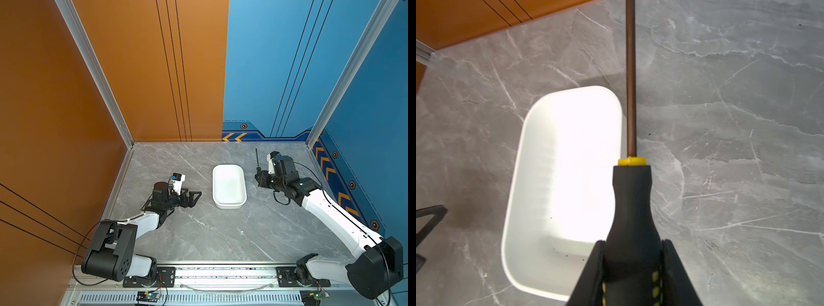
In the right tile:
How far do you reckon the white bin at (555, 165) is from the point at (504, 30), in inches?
16.3

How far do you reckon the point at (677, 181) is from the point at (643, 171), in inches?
7.5

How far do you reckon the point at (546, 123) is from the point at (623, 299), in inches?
12.3

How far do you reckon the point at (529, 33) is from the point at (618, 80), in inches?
11.7

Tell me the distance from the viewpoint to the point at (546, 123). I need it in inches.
13.2

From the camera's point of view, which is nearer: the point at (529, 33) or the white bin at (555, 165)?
white bin at (555, 165)

